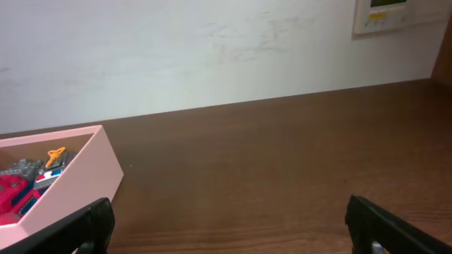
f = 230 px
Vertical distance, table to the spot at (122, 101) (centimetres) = 4.6
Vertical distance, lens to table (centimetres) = 25.4
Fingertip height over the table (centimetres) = 17.8
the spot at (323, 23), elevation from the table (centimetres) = 17.2
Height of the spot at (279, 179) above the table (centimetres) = 0.0
